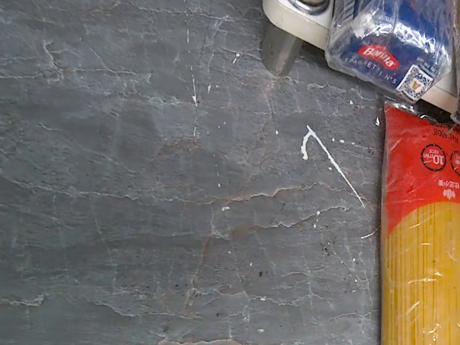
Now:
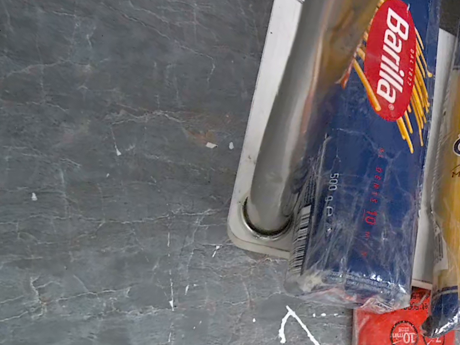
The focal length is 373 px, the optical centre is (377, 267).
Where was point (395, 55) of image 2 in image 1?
out of view
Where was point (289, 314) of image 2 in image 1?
[309, 134]
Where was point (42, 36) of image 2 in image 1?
out of view
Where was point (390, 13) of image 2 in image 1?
out of view
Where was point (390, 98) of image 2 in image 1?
out of view
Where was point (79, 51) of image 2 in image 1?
out of view
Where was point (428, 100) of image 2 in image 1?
out of view
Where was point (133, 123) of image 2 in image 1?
out of view
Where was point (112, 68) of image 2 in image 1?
out of view
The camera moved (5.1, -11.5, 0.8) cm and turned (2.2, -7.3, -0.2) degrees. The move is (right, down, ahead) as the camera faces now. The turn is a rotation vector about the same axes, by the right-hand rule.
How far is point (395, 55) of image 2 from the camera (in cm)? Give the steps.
Match in image 1: out of view, so can't triangulate
Estimated depth: about 21.9 cm
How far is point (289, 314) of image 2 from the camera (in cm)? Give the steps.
Match in image 1: (309, 134)
Lens distortion: small, but non-square pixels can throw off triangulation
Estimated depth: about 27.7 cm
